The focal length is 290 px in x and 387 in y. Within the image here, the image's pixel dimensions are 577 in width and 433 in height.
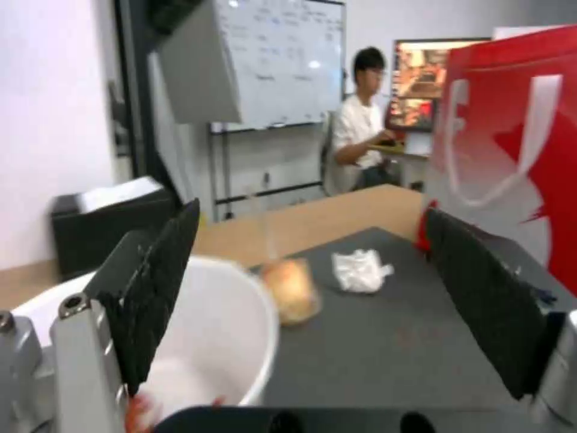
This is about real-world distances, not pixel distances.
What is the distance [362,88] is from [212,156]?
1.38 m

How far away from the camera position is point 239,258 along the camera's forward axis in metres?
0.60

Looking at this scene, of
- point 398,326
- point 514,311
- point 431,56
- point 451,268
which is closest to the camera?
point 514,311

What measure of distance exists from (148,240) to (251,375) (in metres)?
0.18

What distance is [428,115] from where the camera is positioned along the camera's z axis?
153.1cm

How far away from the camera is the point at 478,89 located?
39.6 centimetres

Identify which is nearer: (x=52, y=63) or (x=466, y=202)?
(x=466, y=202)

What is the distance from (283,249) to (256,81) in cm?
252.1

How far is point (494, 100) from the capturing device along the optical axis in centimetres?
38.1

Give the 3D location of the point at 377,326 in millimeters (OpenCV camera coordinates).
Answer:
(117, 110, 388)

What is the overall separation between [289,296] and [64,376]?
33.2 centimetres

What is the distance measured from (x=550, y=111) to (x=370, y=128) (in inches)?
79.08

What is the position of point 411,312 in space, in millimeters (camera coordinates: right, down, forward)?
(171, 101, 409)

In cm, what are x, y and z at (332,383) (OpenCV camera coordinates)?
(4.6, 13.4, 31.2)

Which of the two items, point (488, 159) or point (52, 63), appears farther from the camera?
point (52, 63)

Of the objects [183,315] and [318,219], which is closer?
[183,315]

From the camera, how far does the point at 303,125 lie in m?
3.31

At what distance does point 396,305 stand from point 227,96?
1.47 meters

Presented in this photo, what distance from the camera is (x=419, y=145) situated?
5.242 feet

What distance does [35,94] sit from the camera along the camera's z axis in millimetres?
558

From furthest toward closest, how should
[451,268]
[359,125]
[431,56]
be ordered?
[359,125], [431,56], [451,268]

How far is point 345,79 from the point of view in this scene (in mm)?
3374

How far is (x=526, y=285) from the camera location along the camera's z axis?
77 millimetres
